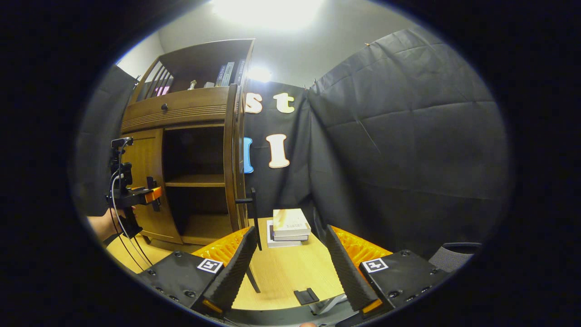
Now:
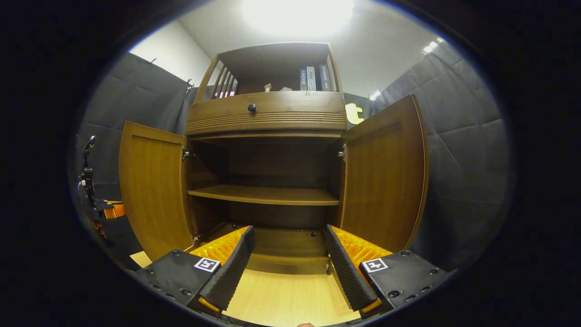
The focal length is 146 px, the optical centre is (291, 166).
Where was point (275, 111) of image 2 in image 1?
[181, 108]
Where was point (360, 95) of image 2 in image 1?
[295, 85]
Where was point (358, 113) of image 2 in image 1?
[289, 102]
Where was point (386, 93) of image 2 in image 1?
[319, 83]
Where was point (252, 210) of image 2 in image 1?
[182, 199]
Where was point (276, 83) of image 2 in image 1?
[204, 77]
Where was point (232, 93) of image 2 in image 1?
[167, 90]
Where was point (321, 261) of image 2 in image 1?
hidden
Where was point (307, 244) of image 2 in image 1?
[227, 227]
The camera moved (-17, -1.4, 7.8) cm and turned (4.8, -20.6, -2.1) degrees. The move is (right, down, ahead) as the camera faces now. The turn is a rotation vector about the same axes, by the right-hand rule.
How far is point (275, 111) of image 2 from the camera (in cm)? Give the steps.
Match in image 1: (181, 108)
Lens distortion: too large to triangulate
Depth by eye ≈ 40.0 cm
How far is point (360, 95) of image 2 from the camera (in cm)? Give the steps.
Match in image 1: (295, 85)
Lens distortion: too large to triangulate
Depth by eye ≈ 124.7 cm
